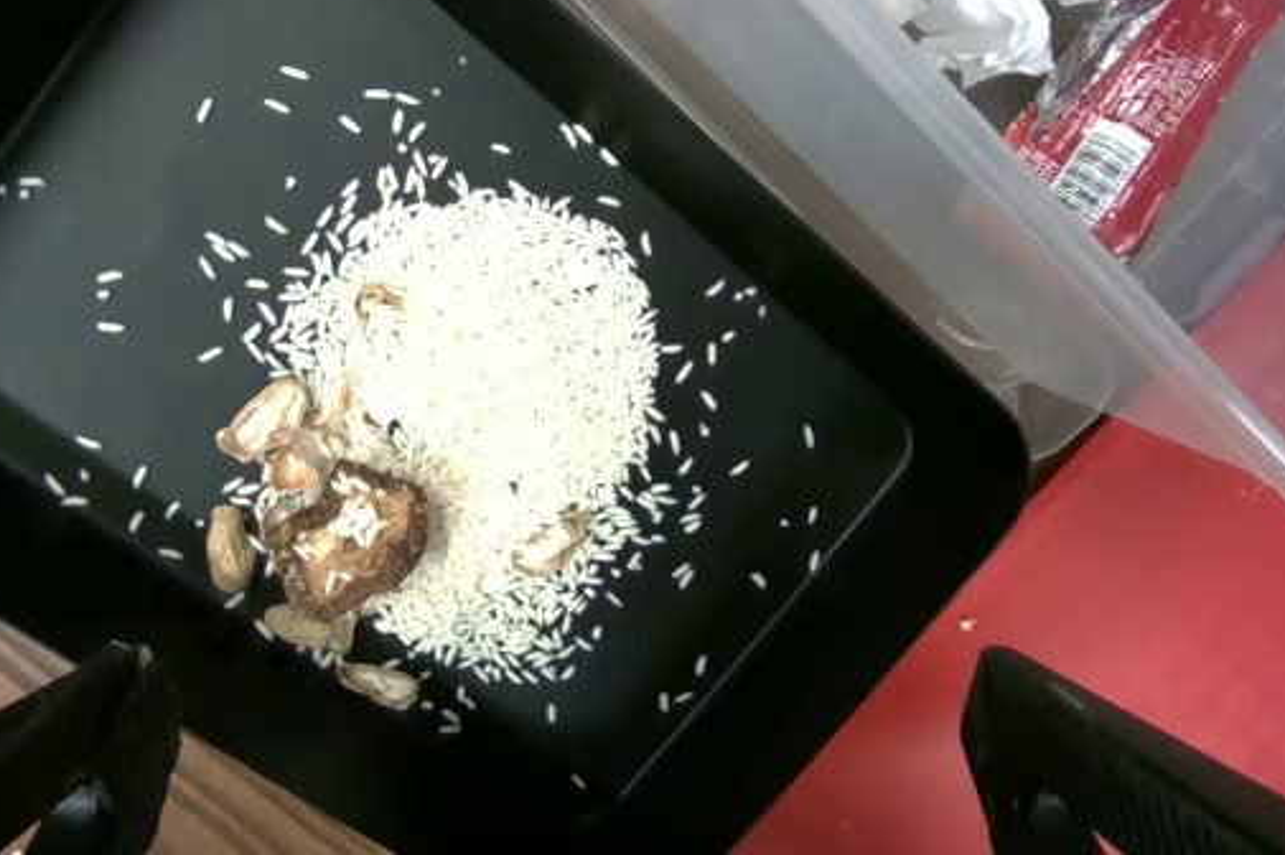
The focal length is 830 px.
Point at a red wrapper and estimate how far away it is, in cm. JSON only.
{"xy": [1110, 131], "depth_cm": 22.0}
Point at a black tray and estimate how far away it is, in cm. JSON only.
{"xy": [24, 80], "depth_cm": 19.7}
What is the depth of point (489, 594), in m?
0.239
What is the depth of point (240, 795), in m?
0.244
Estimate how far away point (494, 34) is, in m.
0.208
